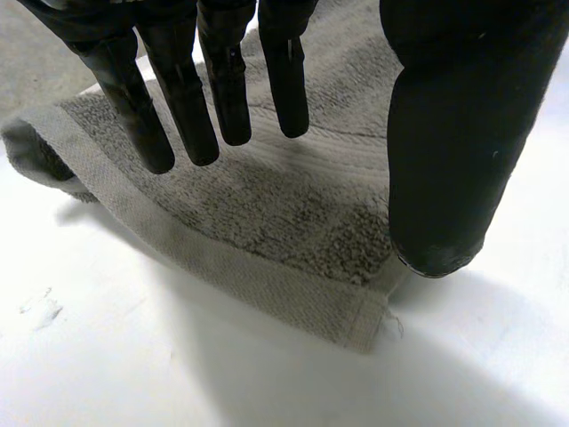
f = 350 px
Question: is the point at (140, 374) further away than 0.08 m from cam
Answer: yes

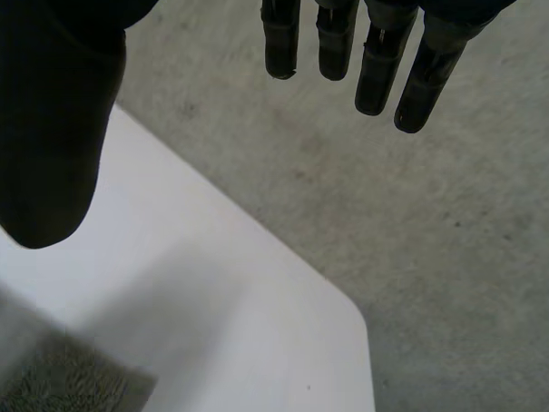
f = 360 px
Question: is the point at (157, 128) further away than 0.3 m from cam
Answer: yes

